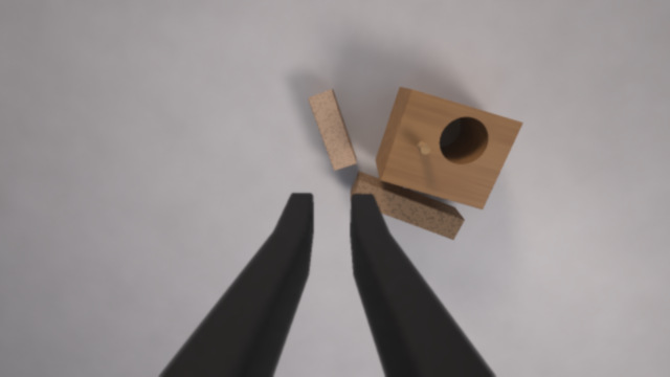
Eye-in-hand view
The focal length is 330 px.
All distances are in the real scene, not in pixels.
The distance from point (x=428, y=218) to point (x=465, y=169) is 6 cm.
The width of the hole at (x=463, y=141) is 3 cm.
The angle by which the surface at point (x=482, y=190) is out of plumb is 90 degrees.
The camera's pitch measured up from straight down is 19 degrees.
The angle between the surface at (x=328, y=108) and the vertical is 90 degrees.
